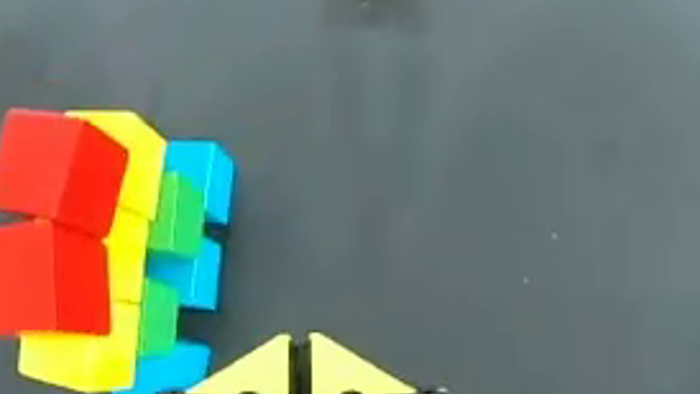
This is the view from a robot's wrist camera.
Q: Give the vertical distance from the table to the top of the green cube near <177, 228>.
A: 6.1 cm.
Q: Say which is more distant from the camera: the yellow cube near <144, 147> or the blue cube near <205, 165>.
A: The blue cube.
